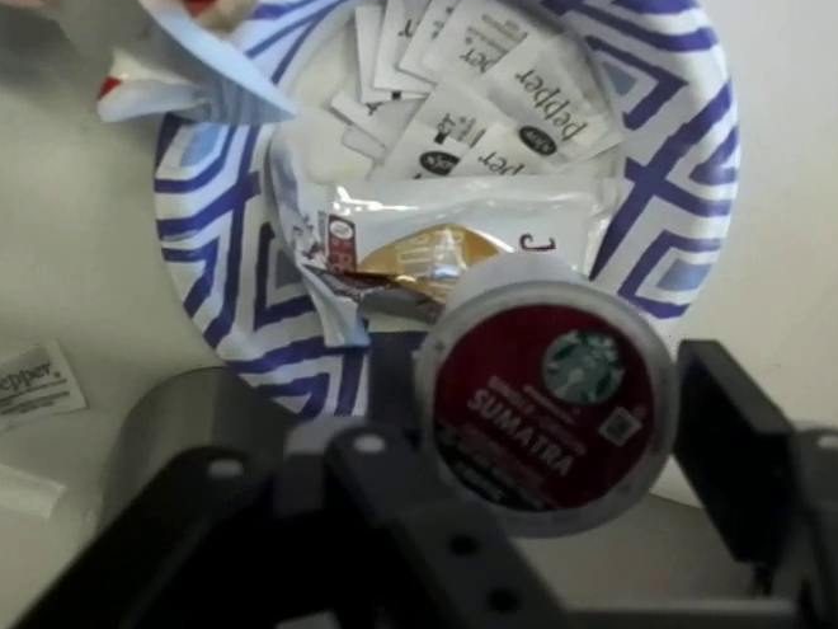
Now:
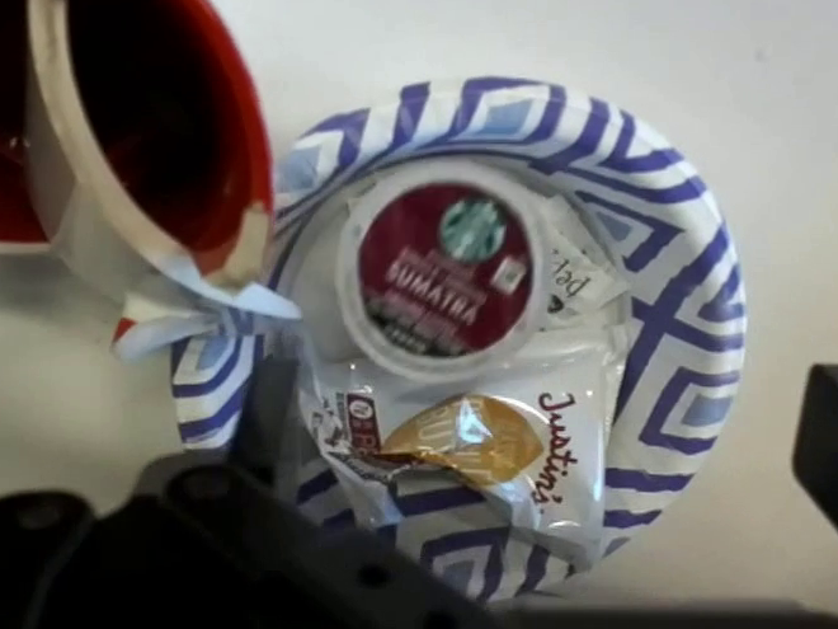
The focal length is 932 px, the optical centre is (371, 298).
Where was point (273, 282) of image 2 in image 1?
[272, 80]
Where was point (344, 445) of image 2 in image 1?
[320, 260]
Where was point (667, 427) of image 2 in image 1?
[642, 289]
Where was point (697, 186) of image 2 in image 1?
[708, 37]
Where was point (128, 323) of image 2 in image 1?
[113, 82]
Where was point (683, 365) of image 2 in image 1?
[667, 228]
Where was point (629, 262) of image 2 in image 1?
[628, 118]
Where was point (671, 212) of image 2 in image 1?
[678, 62]
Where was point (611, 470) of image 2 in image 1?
hidden
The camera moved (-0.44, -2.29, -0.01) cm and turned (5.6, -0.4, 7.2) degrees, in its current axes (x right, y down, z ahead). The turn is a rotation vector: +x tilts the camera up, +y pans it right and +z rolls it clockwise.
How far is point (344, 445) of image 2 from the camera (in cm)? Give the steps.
Match in image 1: (320, 260)
Lens distortion: small
With the camera's turn undone = (320, 260) rotated by (-5.6, 0.4, -7.2) degrees = (328, 357)
Shift in y = 357 - 445 = -88 px
Pixels from centre = 357 - 298 = 59 px
Depth = (focal length * move down - pixels from centre * move ahead) / shift = (932 * (-2.29) - 59 * (-0.01)) / (-88) = (-2134.28 - (-0.59)) / (-88) = -2133.69 / (-88) = 24.2 cm
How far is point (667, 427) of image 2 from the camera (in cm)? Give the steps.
Match in image 1: (642, 289)
Lens distortion: small
With the camera's turn undone = (642, 289) rotated by (-5.6, 0.4, -7.2) degrees = (652, 346)
Shift in y = 346 - 427 = -81 px
Pixels from centre = 346 - 298 = 48 px
Depth = (focal length * move down - pixels from centre * move ahead) / shift = (932 * (-2.29) - 48 * (-0.01)) / (-81) = (-2134.28 - (-0.48)) / (-81) = -2133.8 / (-81) = 26.3 cm
